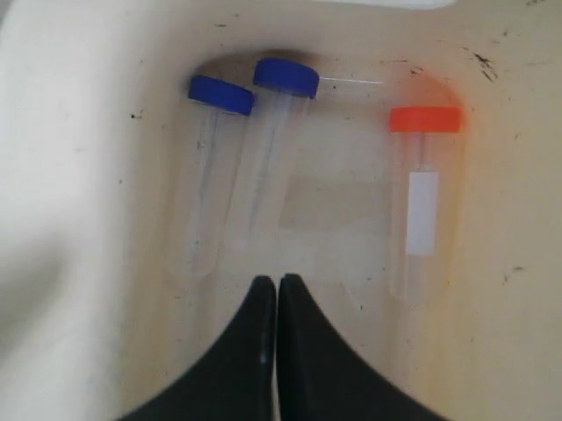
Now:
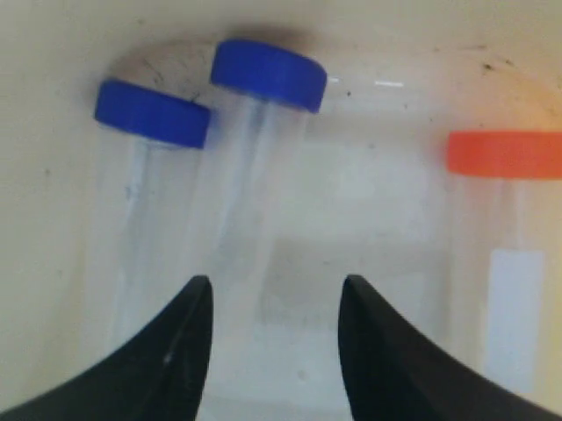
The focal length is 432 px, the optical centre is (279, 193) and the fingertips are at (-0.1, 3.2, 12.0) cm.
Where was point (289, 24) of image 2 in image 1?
[299, 47]
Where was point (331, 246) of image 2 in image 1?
[322, 179]
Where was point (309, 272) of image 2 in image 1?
[309, 195]
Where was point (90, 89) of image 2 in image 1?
[186, 80]
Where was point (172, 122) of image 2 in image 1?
[234, 98]
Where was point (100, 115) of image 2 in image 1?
[191, 95]
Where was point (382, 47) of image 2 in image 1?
[352, 60]
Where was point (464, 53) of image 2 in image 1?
[397, 64]
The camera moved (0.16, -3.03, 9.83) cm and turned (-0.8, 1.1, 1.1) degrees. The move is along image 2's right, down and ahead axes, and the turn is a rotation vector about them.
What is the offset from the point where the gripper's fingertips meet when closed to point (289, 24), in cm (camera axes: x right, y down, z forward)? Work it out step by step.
Match in image 1: (299, 47)
Lens distortion: small
With the camera's turn undone = (299, 47) rotated by (0.8, -1.1, -1.1) degrees = (288, 40)
Shift in y = 40 - 24 = 16 px
Pixels from centre = 40 - 193 = -153 px
Depth = (focal length * move down - pixels from centre * move ahead) / shift = (432 * (-3.03) - (-153) * 9.83) / 16 = (-1308.96 - (-1503.99)) / 16 = 195.03 / 16 = 12.2 cm
Right of the camera = (x - centre x) * depth / focal length = (289 - 279) * 12.2 / 432 = 0.3 cm
Down from the camera = (y - centre y) * depth / focal length = (24 - 193) * 12.2 / 432 = -4.8 cm
Offset = (right, down, depth) - fingertips = (0.3, -4.8, 12.2) - (-0.1, 3.2, 12.0) = (0.4, -8.0, 0.2) cm
Between the fingers? no
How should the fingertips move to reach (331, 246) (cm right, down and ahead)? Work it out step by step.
Match in image 1: (322, 179)
Lens distortion: small
With the camera's turn undone = (322, 179) rotated by (0.8, -1.1, -1.1) degrees = (313, 172)
Shift in y = 172 - 246 = -74 px
Pixels from centre = 172 - 193 = -21 px
Depth = (focal length * move down - pixels from centre * move ahead) / shift = (432 * (-3.03) - (-21) * 9.83) / (-74) = (-1308.96 - (-206.43)) / (-74) = -1102.53 / (-74) = 14.9 cm
Right of the camera = (x - centre x) * depth / focal length = (331 - 279) * 14.9 / 432 = 1.8 cm
Down from the camera = (y - centre y) * depth / focal length = (246 - 193) * 14.9 / 432 = 1.8 cm
Offset = (right, down, depth) - fingertips = (1.8, 1.8, 14.9) - (-0.1, 3.2, 12.0) = (1.9, -1.4, 2.9) cm
Between the fingers? no
